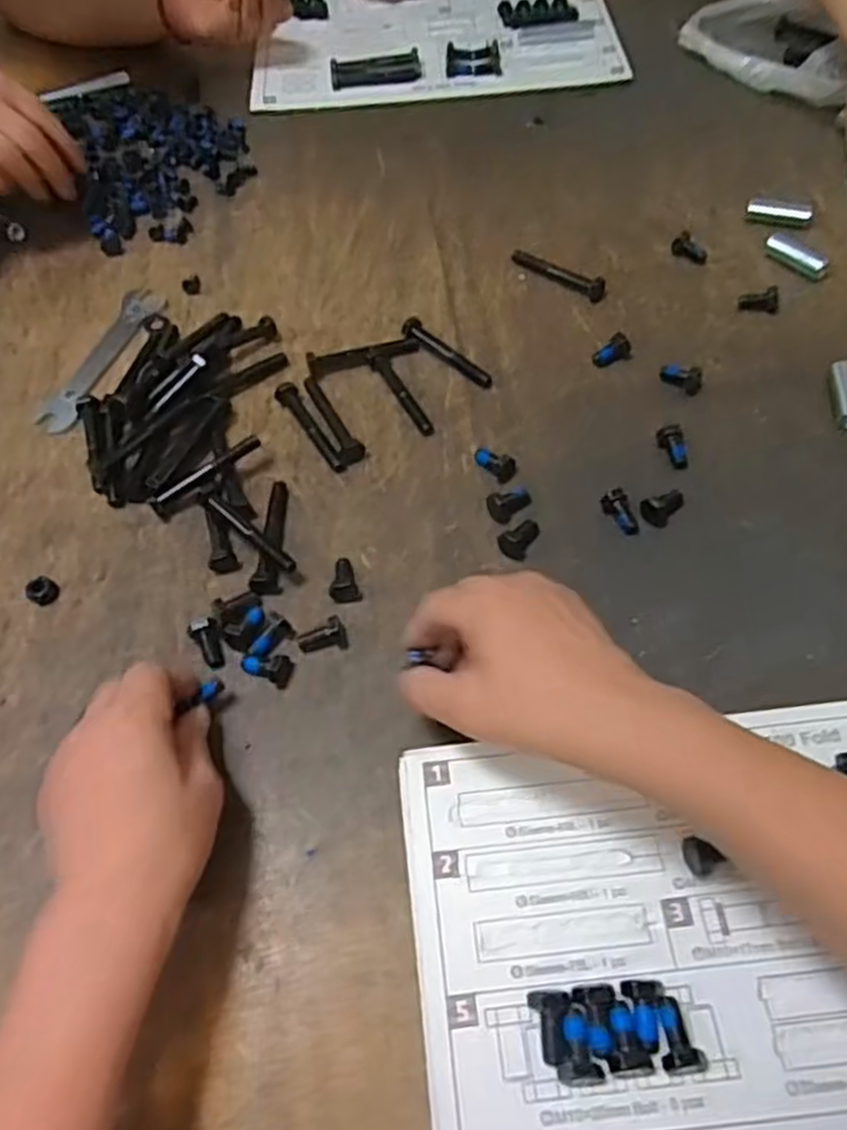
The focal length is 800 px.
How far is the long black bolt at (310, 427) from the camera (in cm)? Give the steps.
Edge pixels: (279, 386), (345, 469)
Real span ≈ 7.2 cm
Span in pixels = √((345 − 279)² + (469 − 386)²) = 106 px
Depth = focal length × real span / span in pixels = 800 × 7.2 / 106 = 54.3 cm
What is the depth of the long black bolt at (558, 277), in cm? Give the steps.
Edge pixels: (515, 250), (605, 295)
Real span ≈ 7.8 cm
Span in pixels = √((605 − 515)² + (295 − 250)²) = 101 px
Depth = focal length × real span / span in pixels = 800 × 7.8 / 101 = 61.8 cm
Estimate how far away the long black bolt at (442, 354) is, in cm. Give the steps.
Edge pixels: (404, 322), (490, 389)
Real span ≈ 7.7 cm
Span in pixels = √((490 − 404)² + (389 − 322)²) = 109 px
Depth = focal length × real span / span in pixels = 800 × 7.7 / 109 = 56.5 cm
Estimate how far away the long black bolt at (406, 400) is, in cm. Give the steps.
Edge pixels: (374, 355), (433, 434)
Real span ≈ 6.8 cm
Span in pixels = √((433 − 374)² + (434 − 355)²) = 99 px
Depth = focal length × real span / span in pixels = 800 × 6.8 / 99 = 54.9 cm
